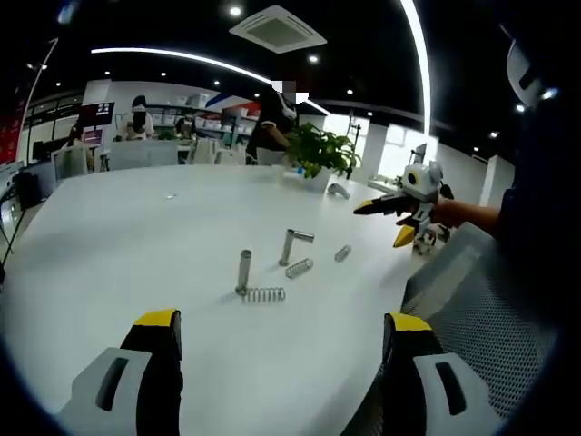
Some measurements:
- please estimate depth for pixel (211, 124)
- ~4.00 m.
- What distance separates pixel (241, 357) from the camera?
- ~0.14 m.
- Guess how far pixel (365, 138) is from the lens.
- ~4.41 m.
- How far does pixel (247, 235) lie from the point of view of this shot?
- ~0.36 m.
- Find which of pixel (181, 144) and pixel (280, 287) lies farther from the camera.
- Pixel (181, 144).
